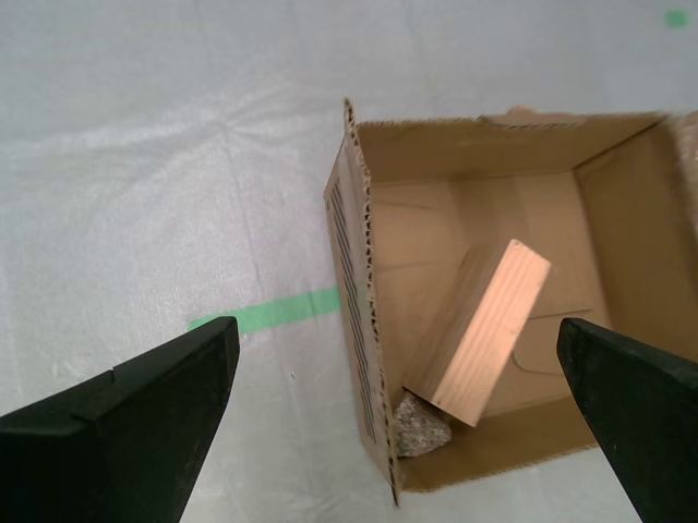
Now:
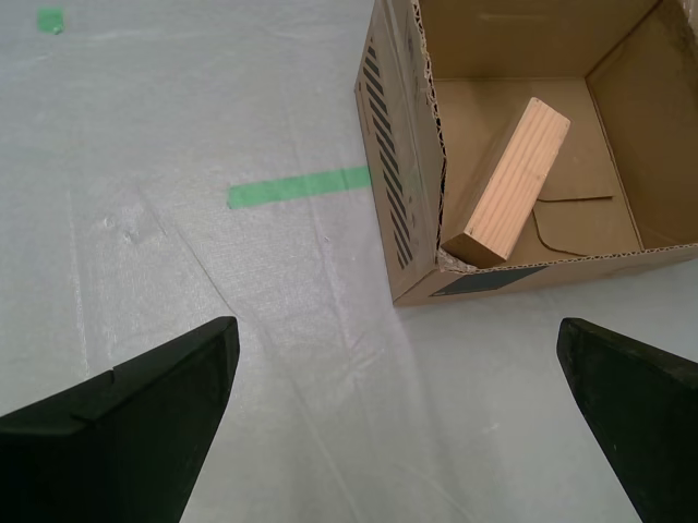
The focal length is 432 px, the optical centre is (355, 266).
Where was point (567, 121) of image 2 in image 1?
[548, 264]
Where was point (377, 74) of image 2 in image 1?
[344, 222]
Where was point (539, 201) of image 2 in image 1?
hidden
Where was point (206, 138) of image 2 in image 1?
[161, 265]
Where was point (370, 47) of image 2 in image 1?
[336, 186]
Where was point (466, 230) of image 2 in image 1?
[433, 400]
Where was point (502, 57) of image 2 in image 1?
[484, 164]
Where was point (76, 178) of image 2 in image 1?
[18, 321]
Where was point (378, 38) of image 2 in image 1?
[344, 193]
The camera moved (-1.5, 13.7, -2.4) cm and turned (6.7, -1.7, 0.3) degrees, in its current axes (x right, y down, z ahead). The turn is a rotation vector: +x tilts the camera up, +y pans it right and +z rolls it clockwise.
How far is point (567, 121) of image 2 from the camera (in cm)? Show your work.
Match in image 1: (548, 264)
Lens distortion: small
Without the rotation = (548, 264) rotated by (-6.7, 1.7, -0.3) degrees = (565, 314)
Parallax in y = 314 - 121 = 193 px
Pixels from centre = 314 - 266 = 48 px
Depth = (focal length * move down - pixels from centre * move ahead) / parallax = (432 * 13.7 - 48 * (-2.4)) / 193 = (5918.4 - (-115.2)) / 193 = 6033.6 / 193 = 31.3 cm
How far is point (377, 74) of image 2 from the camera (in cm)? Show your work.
Match in image 1: (344, 222)
Lens distortion: small
Without the rotation = (344, 222) rotated by (-6.7, 1.7, -0.3) degrees = (357, 273)
Parallax in y = 273 - 74 = 199 px
Pixels from centre = 273 - 266 = 7 px
Depth = (focal length * move down - pixels from centre * move ahead) / parallax = (432 * 13.7 - 7 * (-2.4)) / 199 = (5918.4 - (-16.8)) / 199 = 5935.2 / 199 = 29.8 cm
